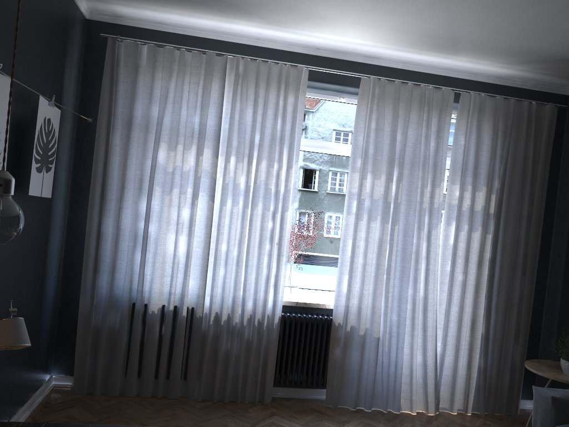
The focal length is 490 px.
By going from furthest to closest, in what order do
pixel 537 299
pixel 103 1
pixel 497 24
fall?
pixel 537 299
pixel 103 1
pixel 497 24

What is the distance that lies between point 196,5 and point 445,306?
315 centimetres

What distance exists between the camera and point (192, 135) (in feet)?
12.9

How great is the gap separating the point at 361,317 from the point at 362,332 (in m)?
0.13

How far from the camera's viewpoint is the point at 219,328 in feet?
13.0

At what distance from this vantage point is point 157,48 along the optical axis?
12.7 ft

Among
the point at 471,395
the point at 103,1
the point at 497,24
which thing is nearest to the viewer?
the point at 497,24

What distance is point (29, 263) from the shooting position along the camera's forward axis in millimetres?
3218

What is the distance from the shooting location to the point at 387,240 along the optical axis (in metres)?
4.13

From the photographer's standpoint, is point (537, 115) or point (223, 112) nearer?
point (223, 112)

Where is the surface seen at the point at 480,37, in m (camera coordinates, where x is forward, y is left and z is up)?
(3.59, -1.43, 1.34)

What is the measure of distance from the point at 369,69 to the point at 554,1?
160 cm

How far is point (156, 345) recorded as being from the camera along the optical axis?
12.9 ft

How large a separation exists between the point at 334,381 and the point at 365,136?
2064 mm

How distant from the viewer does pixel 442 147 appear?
419cm

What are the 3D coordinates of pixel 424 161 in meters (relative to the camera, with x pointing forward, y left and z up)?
(4.17, -1.18, 0.51)

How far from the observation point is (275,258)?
4050mm

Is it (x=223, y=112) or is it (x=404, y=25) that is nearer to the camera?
(x=404, y=25)

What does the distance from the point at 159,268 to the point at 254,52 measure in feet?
6.38

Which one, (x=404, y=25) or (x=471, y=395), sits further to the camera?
(x=471, y=395)

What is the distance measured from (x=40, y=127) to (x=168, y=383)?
2.21 metres

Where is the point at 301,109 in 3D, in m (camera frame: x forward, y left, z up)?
(4.04, -0.14, 0.92)

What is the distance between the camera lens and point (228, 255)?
394cm
